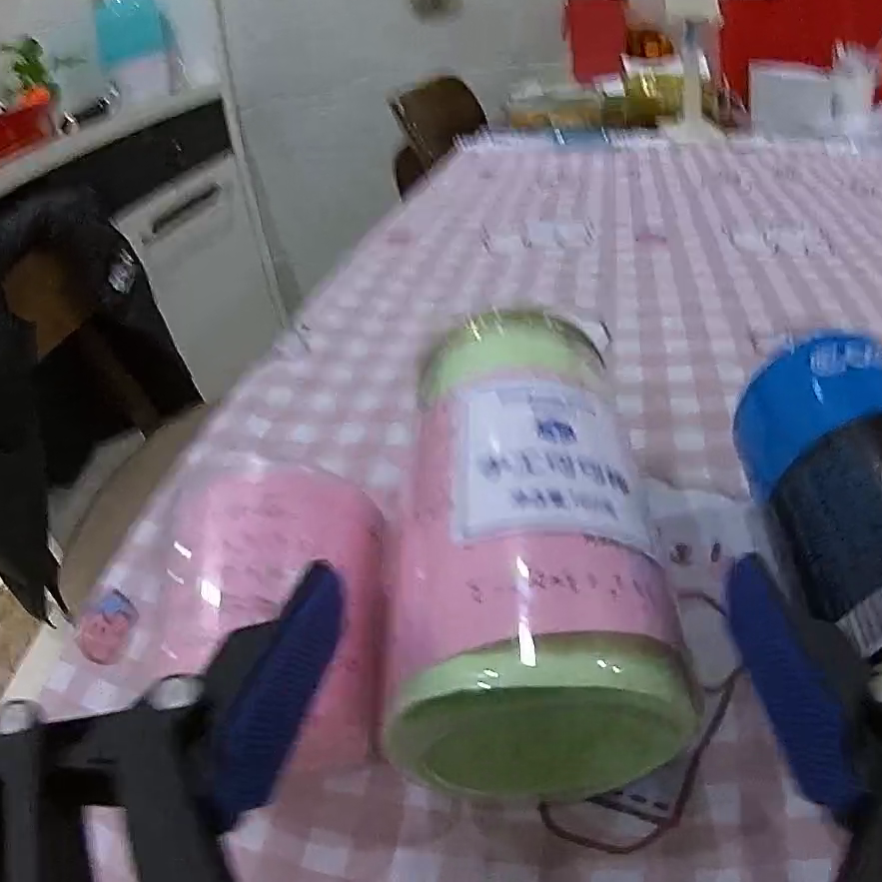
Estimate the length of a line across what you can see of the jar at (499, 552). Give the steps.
True span ~ 5.6 cm
Endpoints: (398, 547), (658, 561)
Span in pixels = sqrt((658 - 398)**2 + (561 - 547)**2) = 260 px
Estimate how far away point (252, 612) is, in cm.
12.0
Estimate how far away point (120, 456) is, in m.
0.85
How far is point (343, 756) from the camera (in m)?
0.12
